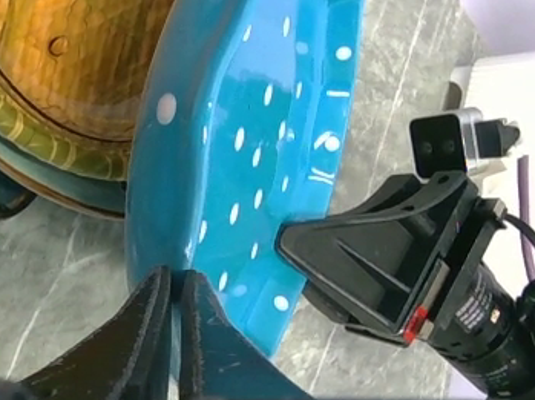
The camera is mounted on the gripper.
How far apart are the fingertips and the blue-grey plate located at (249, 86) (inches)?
About 4.3 inches from the blue-grey plate located at (249, 86).
